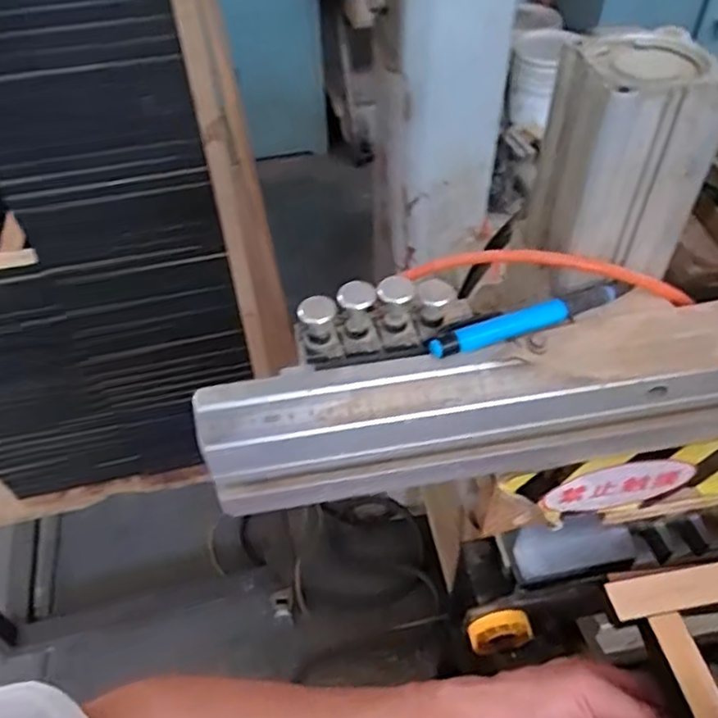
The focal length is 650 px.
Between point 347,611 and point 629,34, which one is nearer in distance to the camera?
point 629,34

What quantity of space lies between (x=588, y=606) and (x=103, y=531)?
1.452 m

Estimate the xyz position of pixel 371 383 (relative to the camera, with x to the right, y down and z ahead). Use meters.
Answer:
(0.007, 0.013, 0.337)

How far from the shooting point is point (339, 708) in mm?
412

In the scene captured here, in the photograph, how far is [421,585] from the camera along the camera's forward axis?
1.549m

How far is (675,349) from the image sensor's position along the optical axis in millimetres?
346

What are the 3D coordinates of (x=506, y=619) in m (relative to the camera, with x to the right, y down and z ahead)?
(0.116, 0.203, 0.504)

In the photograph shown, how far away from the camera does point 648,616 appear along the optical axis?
45.8 centimetres

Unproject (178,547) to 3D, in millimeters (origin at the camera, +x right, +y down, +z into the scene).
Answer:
(-476, 496, 1701)

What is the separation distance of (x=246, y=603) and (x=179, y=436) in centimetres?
68.2

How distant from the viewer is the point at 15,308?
0.702 metres

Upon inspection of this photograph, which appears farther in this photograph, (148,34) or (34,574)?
(34,574)

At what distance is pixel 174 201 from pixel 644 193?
0.463 m

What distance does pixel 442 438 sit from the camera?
35.6cm

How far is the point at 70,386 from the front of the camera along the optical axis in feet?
2.642

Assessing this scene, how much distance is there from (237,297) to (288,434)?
0.453 meters

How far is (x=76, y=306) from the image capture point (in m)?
0.718

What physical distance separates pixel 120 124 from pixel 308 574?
1.279 m

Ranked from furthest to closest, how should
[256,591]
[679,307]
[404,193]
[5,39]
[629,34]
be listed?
[256,591] > [404,193] > [5,39] > [679,307] > [629,34]

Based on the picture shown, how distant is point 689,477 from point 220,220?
19.33 inches

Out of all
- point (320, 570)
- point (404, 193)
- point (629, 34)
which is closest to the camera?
point (629, 34)

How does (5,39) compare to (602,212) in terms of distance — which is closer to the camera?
(602,212)

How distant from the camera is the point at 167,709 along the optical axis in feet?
1.256
